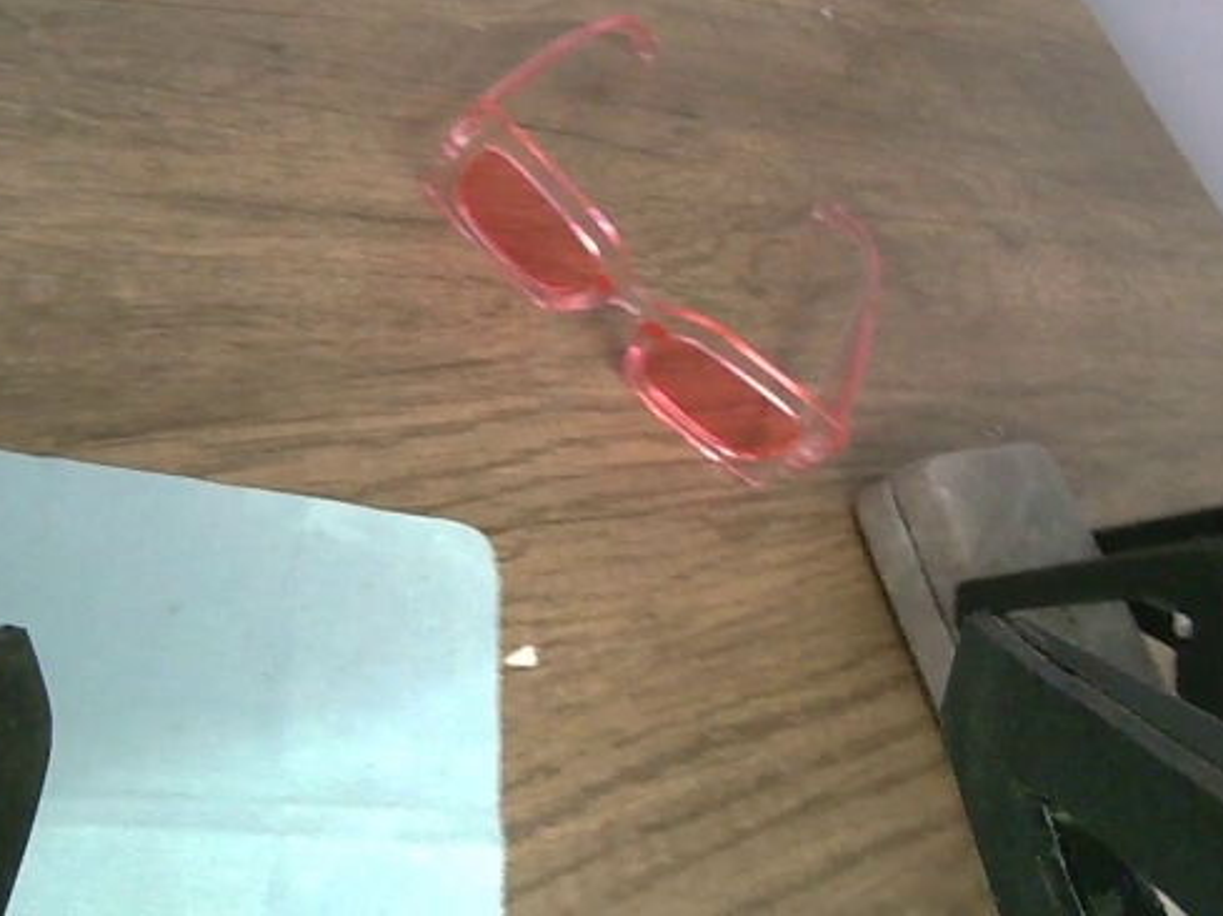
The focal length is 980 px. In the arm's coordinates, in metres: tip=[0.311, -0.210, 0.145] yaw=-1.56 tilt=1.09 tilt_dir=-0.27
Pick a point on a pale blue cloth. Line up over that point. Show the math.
Pale blue cloth: pixel (271, 664)
Spot straight below the gripper: (183, 827)
Error right in the picture: about 0.014 m
Error up in the picture: about 0.034 m
Picture right, in the arm's axes = (cos(yaw), sin(yaw)) = (cos(-1.56), sin(-1.56)) = (0.011, -1.000)
Picture up, in the arm's axes = (-sin(yaw), cos(yaw)) = (1.000, 0.011)
Move = error right * picture right + error up * picture up = 0.014 * (0.011, -1.000) + 0.034 * (1.000, 0.011) = (0.034, -0.014) m
Goal = tip + move = (0.311, -0.210) + (0.034, -0.014) = (0.345, -0.224) m
Distance to move = sqrt(0.034^2 + (-0.014)^2) = 0.037 m
Lined up before the move (within 0.02 m)? 0.037 >= 0.02, so no
